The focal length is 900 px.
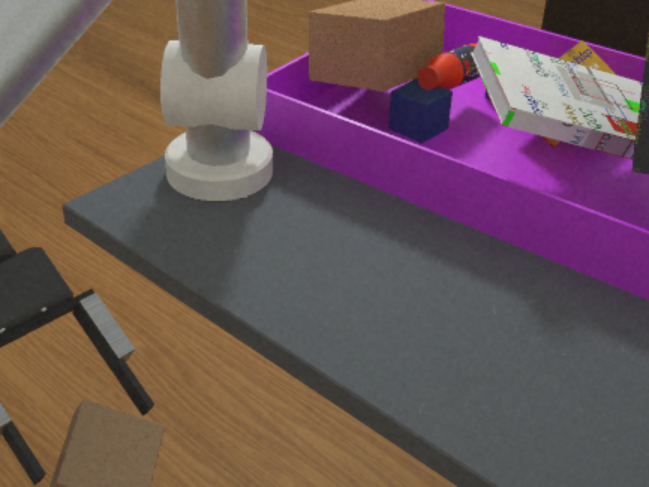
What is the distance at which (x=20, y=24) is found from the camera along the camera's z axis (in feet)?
2.282

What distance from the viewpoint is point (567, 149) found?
1154mm

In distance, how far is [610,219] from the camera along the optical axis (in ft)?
2.949

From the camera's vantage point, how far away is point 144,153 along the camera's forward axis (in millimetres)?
2673

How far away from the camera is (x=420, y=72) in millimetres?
1148

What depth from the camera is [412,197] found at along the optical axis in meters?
1.044

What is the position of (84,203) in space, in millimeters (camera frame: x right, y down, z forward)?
(-278, -47, 1030)

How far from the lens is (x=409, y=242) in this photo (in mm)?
986

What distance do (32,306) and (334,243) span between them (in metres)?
0.404

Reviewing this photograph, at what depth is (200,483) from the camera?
1.707 meters

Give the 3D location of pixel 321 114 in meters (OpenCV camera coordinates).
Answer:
(-0.004, -0.155, 1.070)

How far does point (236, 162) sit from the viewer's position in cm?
104.4

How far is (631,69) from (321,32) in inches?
17.12

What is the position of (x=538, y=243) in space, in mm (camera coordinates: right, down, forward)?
(229, 0, 966)
